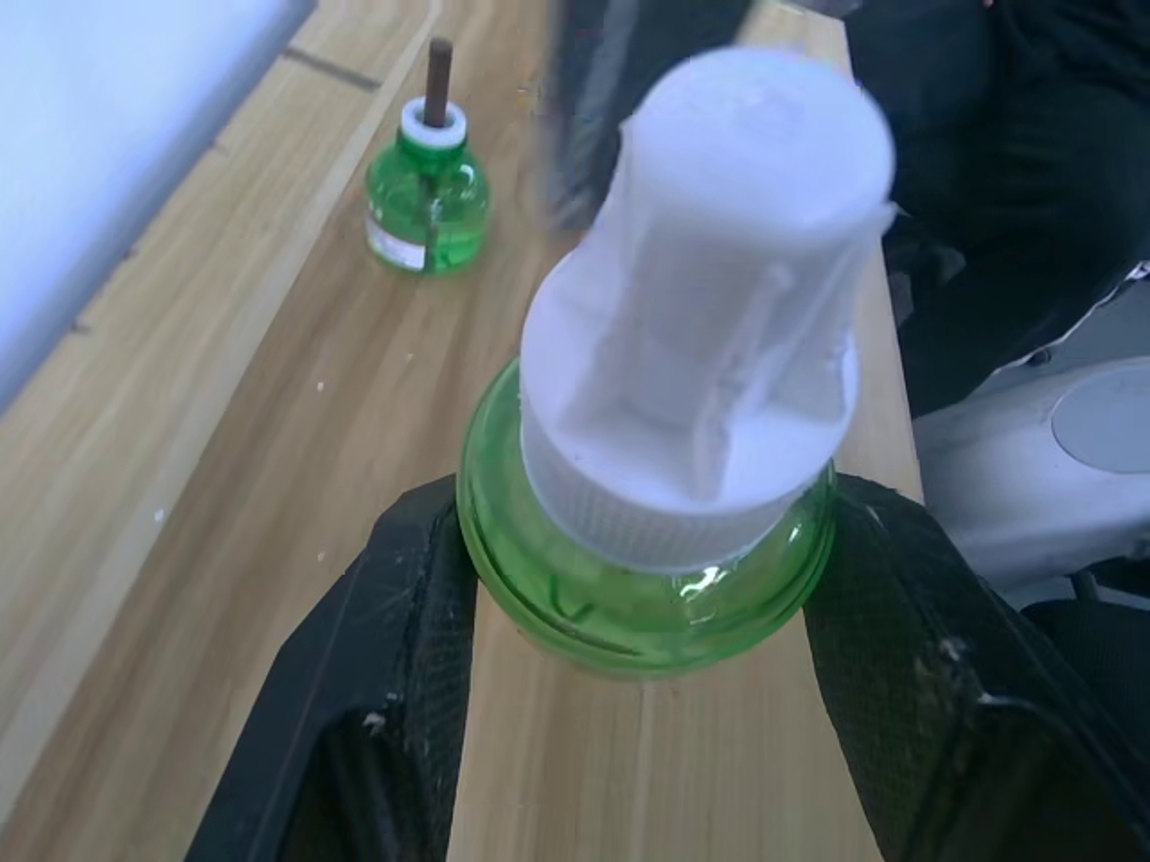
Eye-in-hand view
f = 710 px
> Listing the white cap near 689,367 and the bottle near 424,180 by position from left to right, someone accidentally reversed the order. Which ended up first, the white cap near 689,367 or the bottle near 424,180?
The white cap
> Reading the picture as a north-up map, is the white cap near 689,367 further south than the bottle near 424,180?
Yes
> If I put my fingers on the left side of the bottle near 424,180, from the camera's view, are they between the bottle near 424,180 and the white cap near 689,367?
No
